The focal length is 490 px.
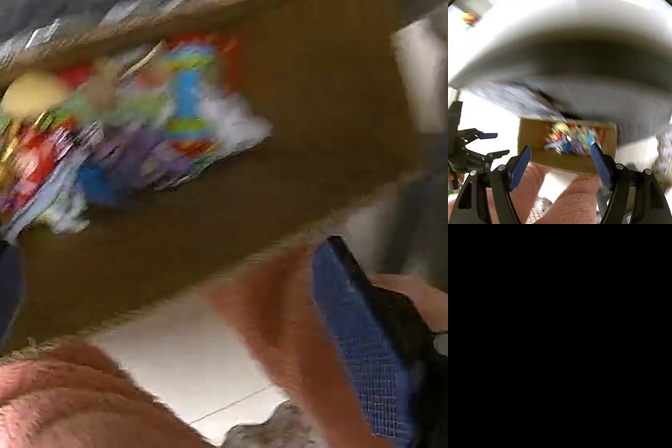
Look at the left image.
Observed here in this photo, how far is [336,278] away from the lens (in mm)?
111

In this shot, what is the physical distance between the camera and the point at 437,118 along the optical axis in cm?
89.2

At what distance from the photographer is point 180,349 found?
29.59 inches

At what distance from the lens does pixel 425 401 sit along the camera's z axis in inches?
3.04

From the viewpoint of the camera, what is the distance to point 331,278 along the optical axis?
0.371 feet

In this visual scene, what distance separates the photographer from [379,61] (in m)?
0.35

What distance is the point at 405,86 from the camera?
0.34m

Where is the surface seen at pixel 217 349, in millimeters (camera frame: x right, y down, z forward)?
(-7, 204, 780)

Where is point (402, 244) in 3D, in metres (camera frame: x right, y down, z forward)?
(0.298, 0.043, 0.789)

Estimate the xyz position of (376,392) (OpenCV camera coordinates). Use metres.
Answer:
(0.030, 0.034, 0.089)

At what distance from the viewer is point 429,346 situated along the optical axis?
8.4cm

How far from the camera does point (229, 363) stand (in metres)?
0.79
